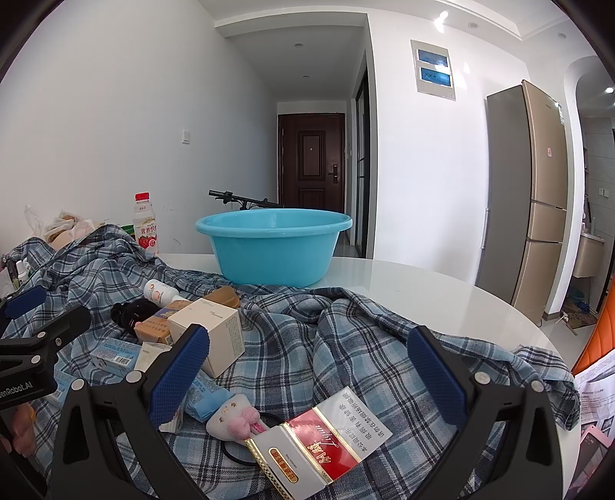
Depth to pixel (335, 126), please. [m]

3.73m

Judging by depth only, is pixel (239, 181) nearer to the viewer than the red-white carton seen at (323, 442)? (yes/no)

No

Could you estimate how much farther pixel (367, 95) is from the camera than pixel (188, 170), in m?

0.72m

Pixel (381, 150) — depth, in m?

1.41m

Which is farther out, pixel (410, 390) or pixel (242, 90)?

Pixel (242, 90)

